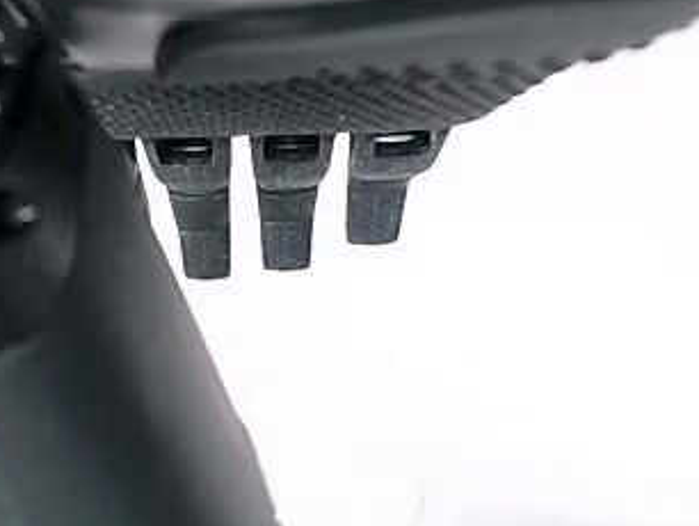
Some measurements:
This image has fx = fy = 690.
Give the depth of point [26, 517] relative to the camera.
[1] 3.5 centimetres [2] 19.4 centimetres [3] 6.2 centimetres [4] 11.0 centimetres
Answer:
[3] 6.2 centimetres
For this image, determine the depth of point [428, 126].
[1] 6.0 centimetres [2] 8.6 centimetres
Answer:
[2] 8.6 centimetres
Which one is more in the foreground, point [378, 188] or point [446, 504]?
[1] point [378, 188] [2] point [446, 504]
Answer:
[1] point [378, 188]
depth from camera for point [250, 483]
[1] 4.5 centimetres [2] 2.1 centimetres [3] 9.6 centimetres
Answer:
[3] 9.6 centimetres
